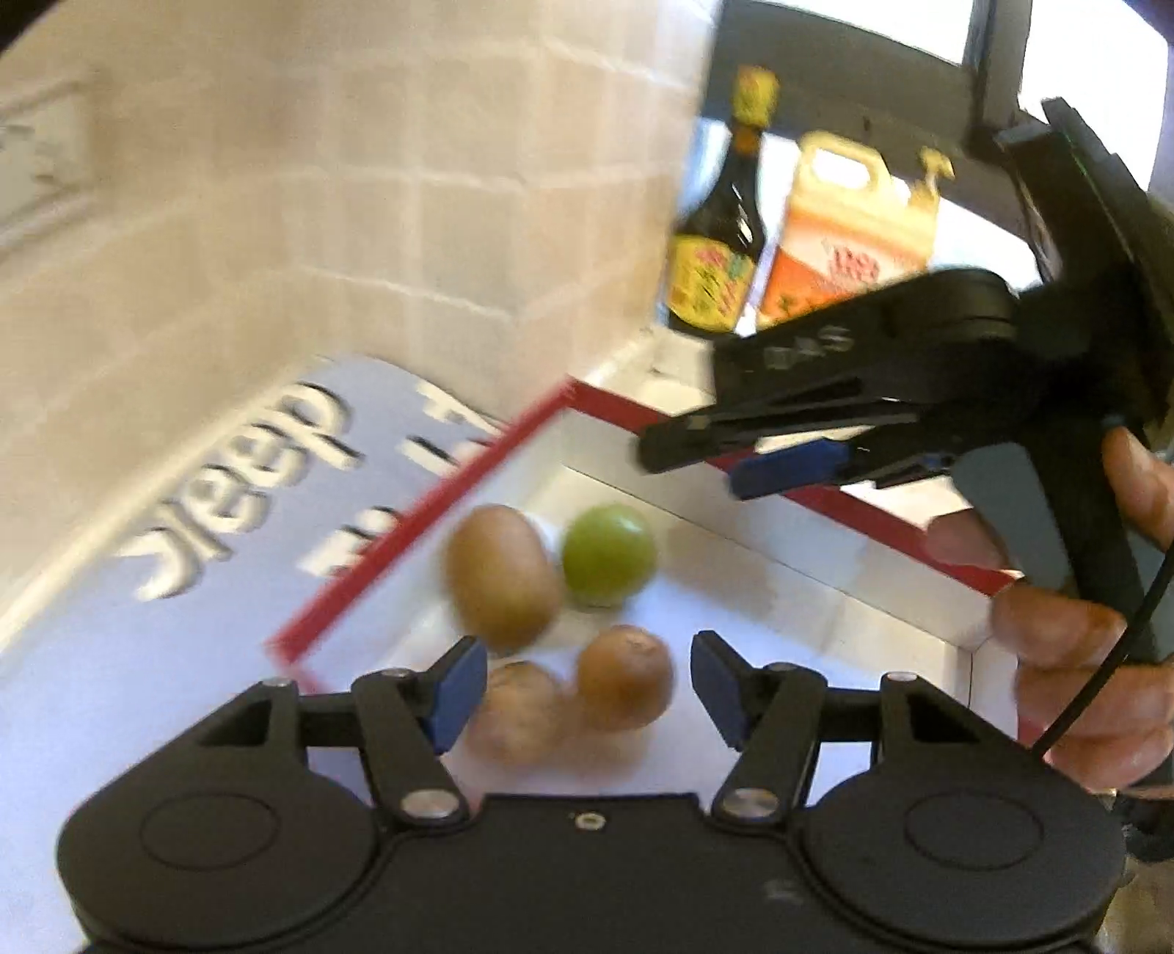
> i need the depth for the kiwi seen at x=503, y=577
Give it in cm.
Depth: 23.5 cm.
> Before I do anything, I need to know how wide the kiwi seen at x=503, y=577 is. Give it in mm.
The kiwi seen at x=503, y=577: about 47 mm.
